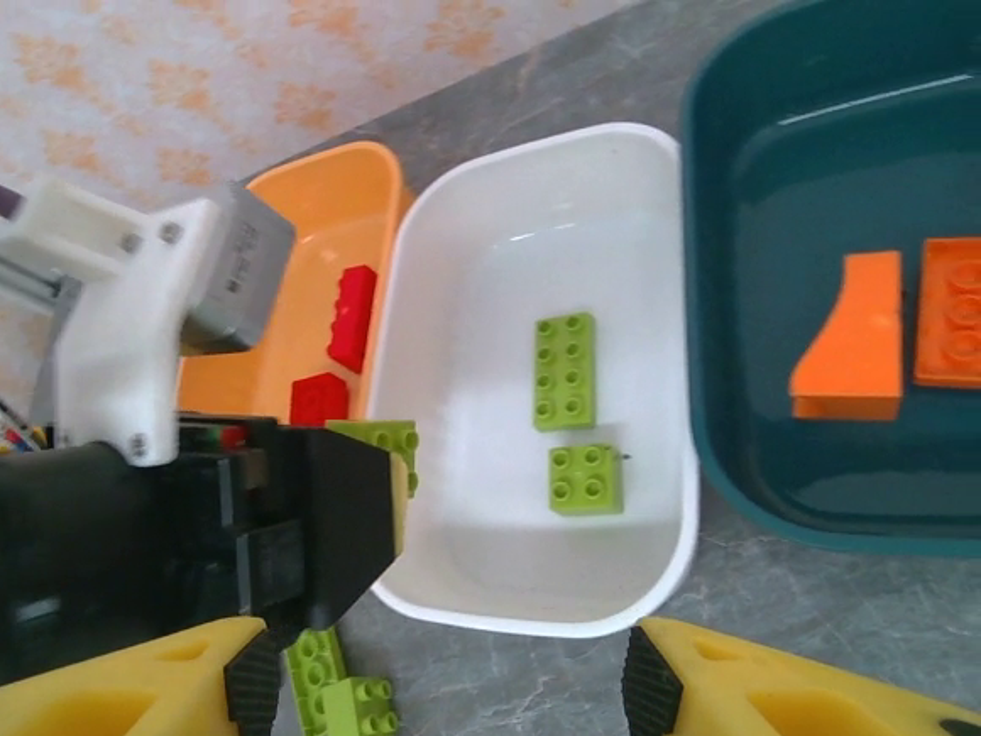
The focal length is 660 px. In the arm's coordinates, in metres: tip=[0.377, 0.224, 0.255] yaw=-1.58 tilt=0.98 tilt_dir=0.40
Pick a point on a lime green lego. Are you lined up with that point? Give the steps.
Lime green lego: at (362, 718)
Going straight down, the gripper lands at: (736, 675)
Offset right in the image ≈ -0.175 m
Offset up in the image ≈ -0.018 m
Image right, in the arm's axes = (cos(yaw), sin(yaw)) = (cos(-1.58), sin(-1.58)) = (-0.009, -1.000)
Image up, in the arm's axes = (-sin(yaw), cos(yaw)) = (1.000, -0.009)
Move = offset right · image right + offset up · image up = -0.175 · (-0.009, -1.000) + (-0.018) · (1.000, -0.009) = (-0.016, 0.175) m
New position = tip + move = (0.377, 0.224) + (-0.016, 0.175) = (0.361, 0.399) m
Length of the move = √((-0.016)² + 0.175²) = 0.176 m
Lined up (within 0.02 m)? 0.176 ≥ 0.02, so no
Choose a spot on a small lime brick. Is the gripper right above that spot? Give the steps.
Small lime brick: at (565, 396)
Going straight down, the gripper lands at: (736, 675)
Offset right in the image ≈ -0.060 m
Offset up in the image ≈ 0.137 m
Image right, in the arm's axes = (cos(yaw), sin(yaw)) = (cos(-1.58), sin(-1.58)) = (-0.009, -1.000)
Image up, in the arm's axes = (-sin(yaw), cos(yaw)) = (1.000, -0.009)
Move = offset right · image right + offset up · image up = -0.060 · (-0.009, -1.000) + 0.137 · (1.000, -0.009) = (0.138, 0.059) m
New position = tip + move = (0.377, 0.224) + (0.138, 0.059) = (0.515, 0.283) m
Length of the move = √(0.138² + 0.059²) = 0.150 m
Lined up (within 0.02 m)? 0.150 ≥ 0.02, so no
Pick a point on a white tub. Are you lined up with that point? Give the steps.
White tub: at (562, 224)
Going straight down, the gripper lands at: (736, 675)
Offset right in the image ≈ -0.053 m
Offset up in the image ≈ 0.248 m
Image right, in the arm's axes = (cos(yaw), sin(yaw)) = (cos(-1.58), sin(-1.58)) = (-0.009, -1.000)
Image up, in the arm's axes = (-sin(yaw), cos(yaw)) = (1.000, -0.009)
Move = offset right · image right + offset up · image up = -0.053 · (-0.009, -1.000) + 0.248 · (1.000, -0.009) = (0.248, 0.051) m
New position = tip + move = (0.377, 0.224) + (0.248, 0.051) = (0.625, 0.275) m
Length of the move = √(0.248² + 0.051²) = 0.253 m
Lined up (within 0.02 m)? 0.253 ≥ 0.02, so no
